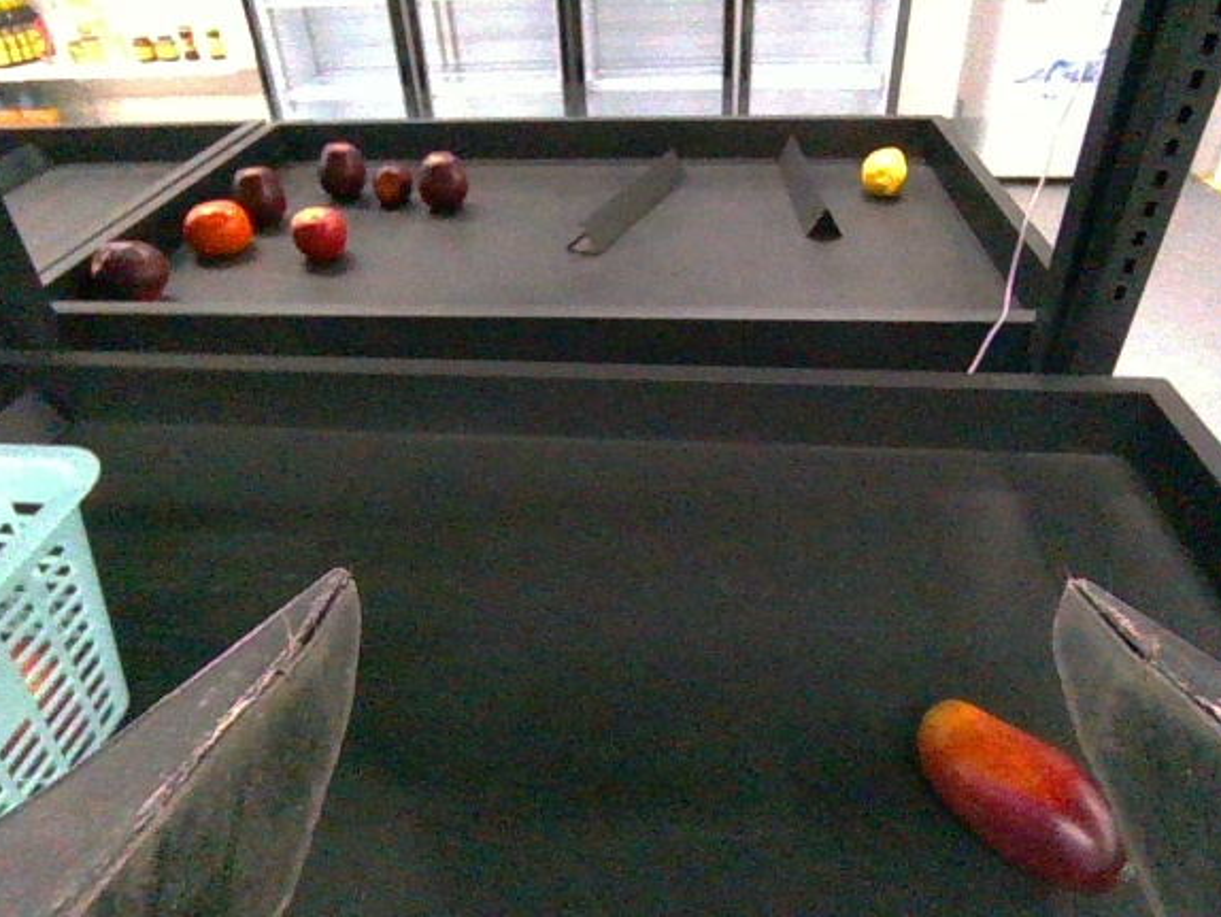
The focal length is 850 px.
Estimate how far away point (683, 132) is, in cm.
145.5
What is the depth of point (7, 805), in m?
0.442
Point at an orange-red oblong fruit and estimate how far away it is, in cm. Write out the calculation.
Position in the image: (1017, 792)
Edges: (985, 839), (1060, 751)
Span in the image = √((1060 - 985)² + (839 - 751)²) = 116 px
Actual span ≈ 6.5 cm
Distance = focal length × actual span / span in the image = 850 × 6.5 / 116 = 47.6 cm
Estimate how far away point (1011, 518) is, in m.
0.721
